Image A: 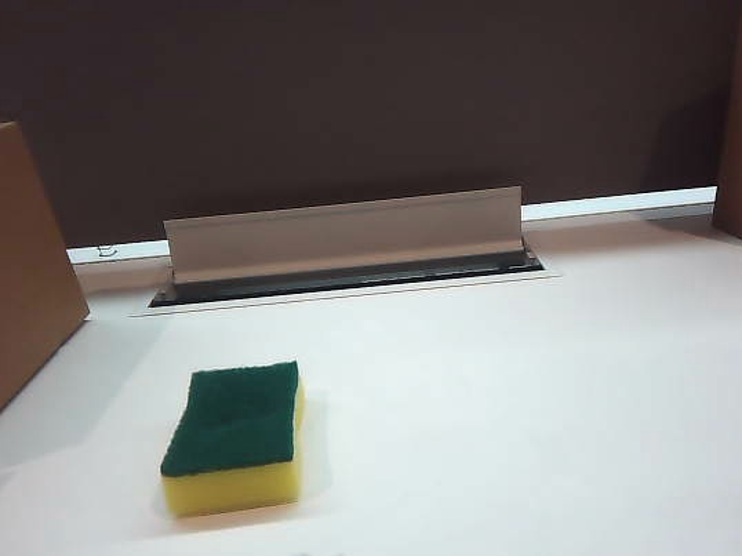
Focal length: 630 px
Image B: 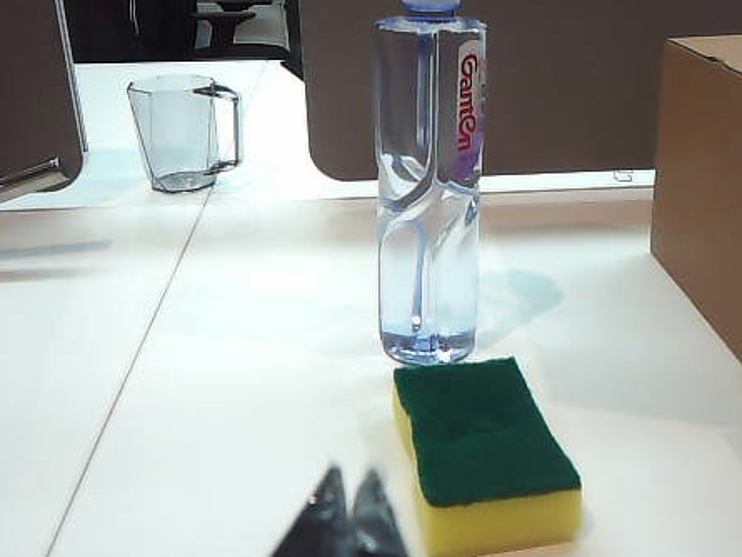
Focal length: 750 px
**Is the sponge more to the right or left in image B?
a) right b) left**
a

